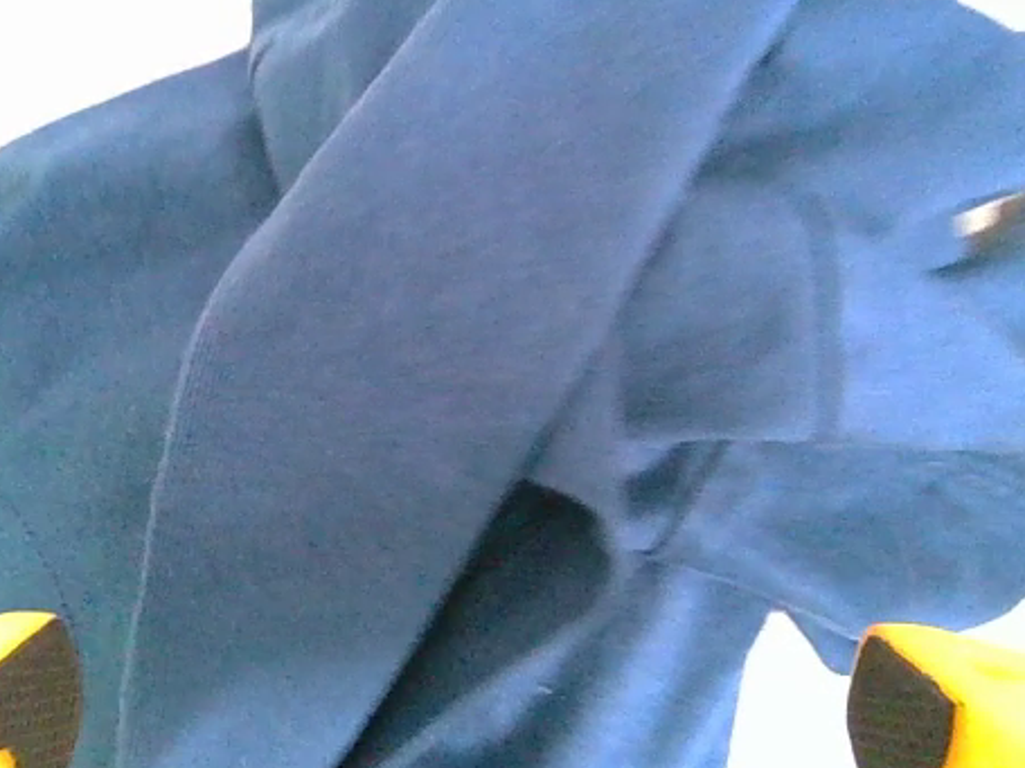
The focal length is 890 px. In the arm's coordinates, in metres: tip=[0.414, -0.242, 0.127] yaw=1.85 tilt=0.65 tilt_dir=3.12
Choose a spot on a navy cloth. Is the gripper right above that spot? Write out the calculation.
Navy cloth: pixel (413, 372)
Going straight down, the gripper lands at: (418, 624)
Offset right in the image ≈ -0.002 m
Offset up in the image ≈ 0.033 m
Image right, in the arm's axes = (cos(yaw), sin(yaw)) = (cos(1.85), sin(1.85)) = (-0.276, 0.961)
Image up, in the arm's axes = (-sin(yaw), cos(yaw)) = (-0.961, -0.276)
Move = offset right × image right + offset up × image up = -0.002 × (-0.276, 0.961) + 0.033 × (-0.961, -0.276) = (-0.031, -0.011) m
Target = tip + move = (0.414, -0.242) + (-0.031, -0.011) = (0.383, -0.253) m
Length of the move = √((-0.031)² + (-0.011)²) = 0.033 m
Lined up (within 0.02 m)? 0.033 ≥ 0.02, so no
